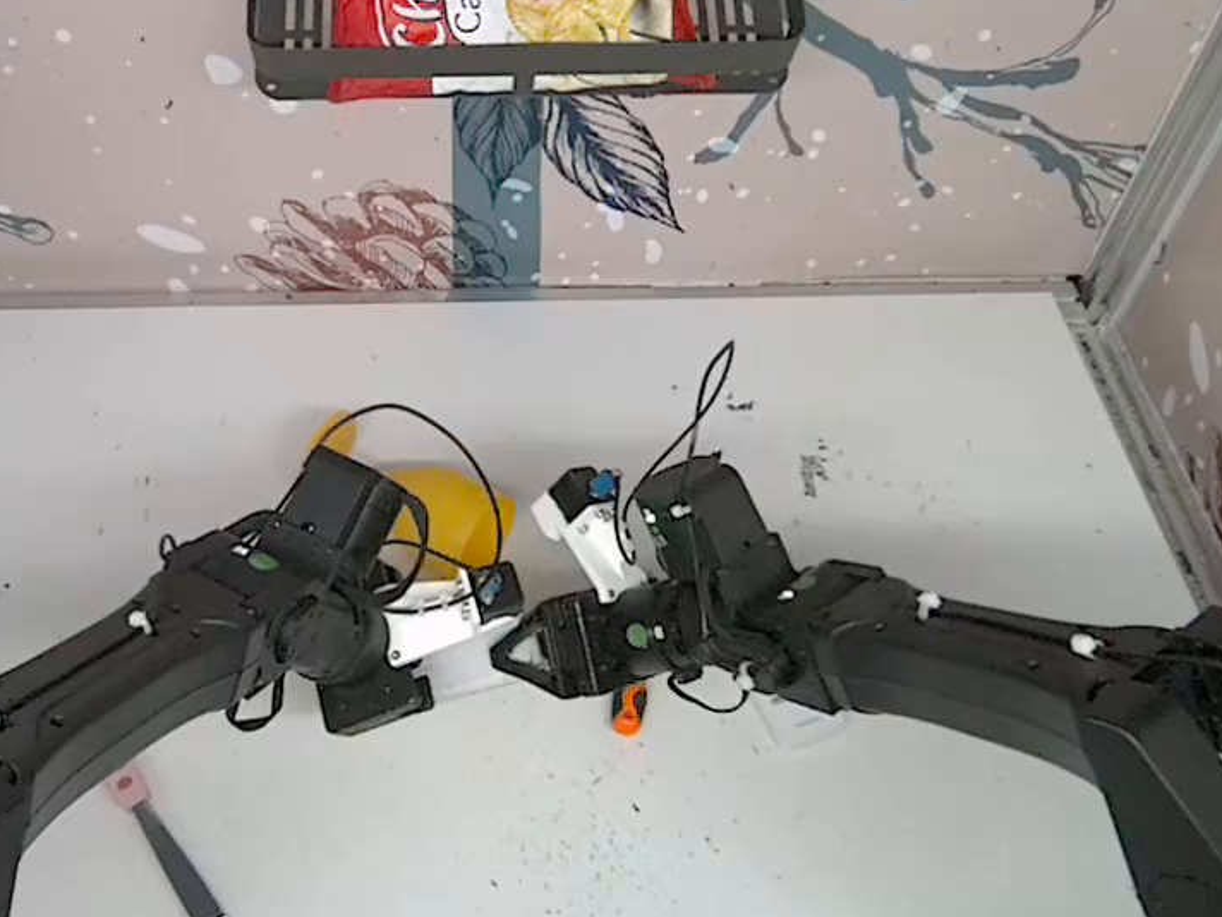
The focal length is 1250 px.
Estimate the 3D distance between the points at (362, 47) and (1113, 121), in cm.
70.0
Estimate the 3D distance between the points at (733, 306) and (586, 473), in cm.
47.4
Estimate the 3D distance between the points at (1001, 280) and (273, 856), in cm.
91.7
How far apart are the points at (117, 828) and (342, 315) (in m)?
0.56
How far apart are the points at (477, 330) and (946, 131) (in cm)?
47.5
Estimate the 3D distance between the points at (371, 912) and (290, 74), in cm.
60.3
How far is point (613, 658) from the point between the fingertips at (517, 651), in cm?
10.3
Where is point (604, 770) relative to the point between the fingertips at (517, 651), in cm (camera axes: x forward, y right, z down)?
2.4, 6.6, 9.2
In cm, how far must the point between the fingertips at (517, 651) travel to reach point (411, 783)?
12.7
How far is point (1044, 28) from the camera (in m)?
1.07
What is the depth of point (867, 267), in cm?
126.5
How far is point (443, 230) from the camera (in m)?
1.24
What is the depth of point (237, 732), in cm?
73.6
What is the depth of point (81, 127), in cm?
113.1
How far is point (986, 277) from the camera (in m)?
1.28
